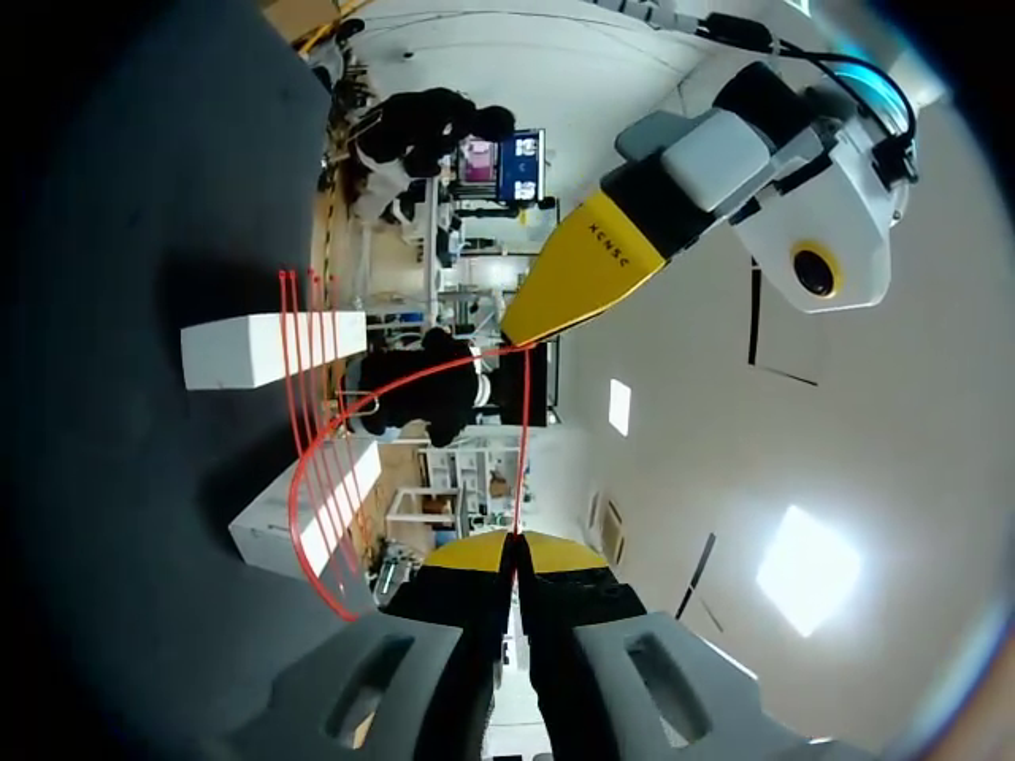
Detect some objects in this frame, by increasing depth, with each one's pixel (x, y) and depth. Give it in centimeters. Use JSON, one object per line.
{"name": "white rectangular box", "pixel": [245, 351], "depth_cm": 20.9}
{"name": "white rectangular box", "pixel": [335, 482], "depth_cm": 37.6}
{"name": "computer monitor", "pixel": [522, 157], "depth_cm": 204.2}
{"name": "white shelf", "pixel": [470, 468], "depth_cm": 489.0}

